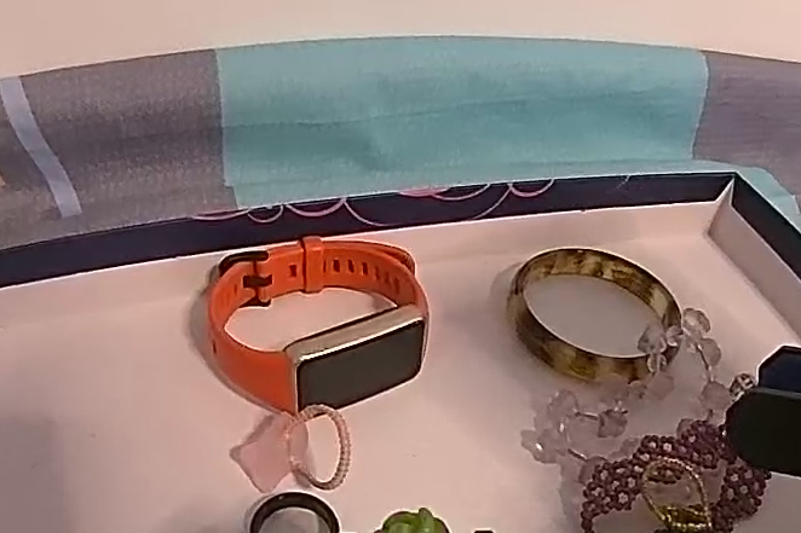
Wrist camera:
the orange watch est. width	0.062 m.
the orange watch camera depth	0.201 m.
